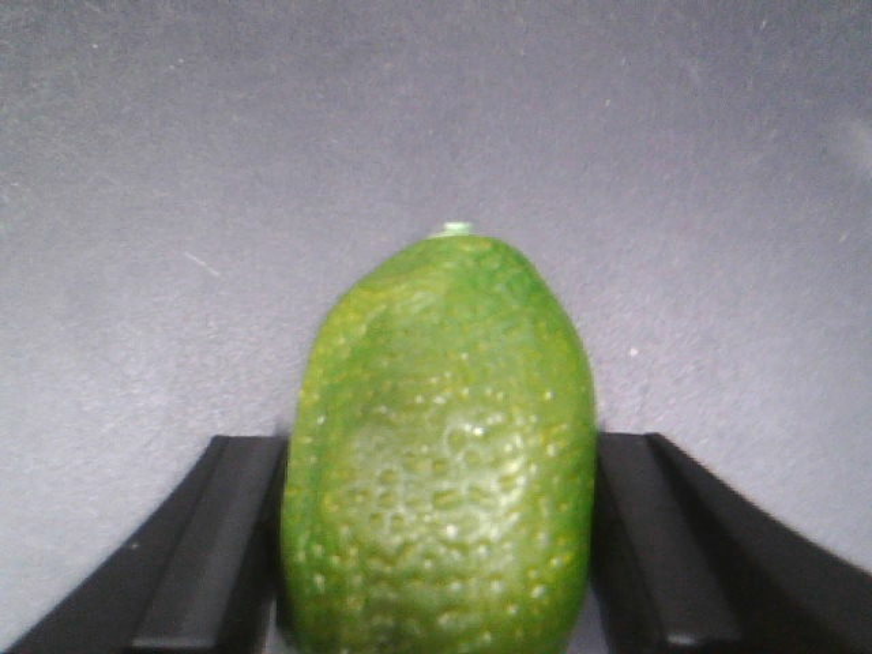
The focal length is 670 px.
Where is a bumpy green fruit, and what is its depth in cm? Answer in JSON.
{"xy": [438, 503], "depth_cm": 9.0}
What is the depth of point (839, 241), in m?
0.136
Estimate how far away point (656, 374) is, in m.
0.131
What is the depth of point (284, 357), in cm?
13.1
